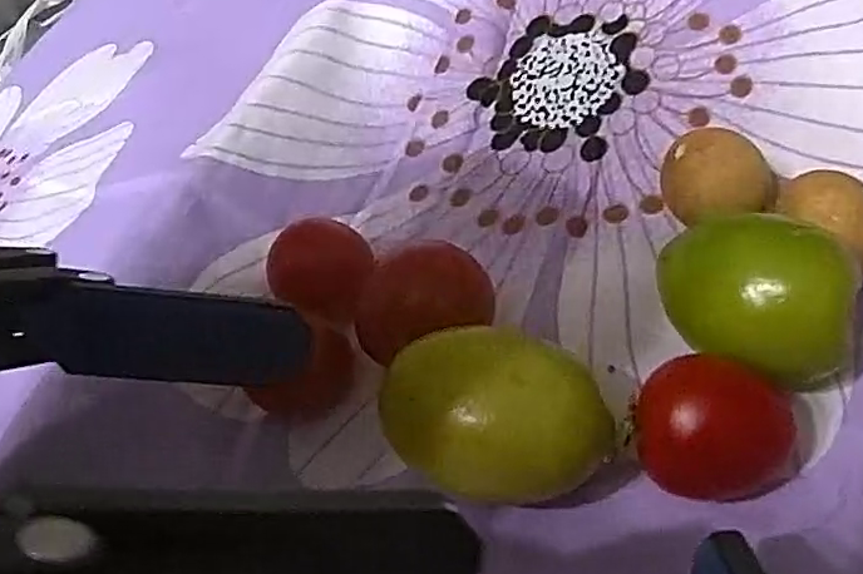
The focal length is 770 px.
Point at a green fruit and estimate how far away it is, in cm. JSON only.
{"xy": [494, 415], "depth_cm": 13.8}
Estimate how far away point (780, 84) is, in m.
0.189
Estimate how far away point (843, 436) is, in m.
0.143
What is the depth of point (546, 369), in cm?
14.1
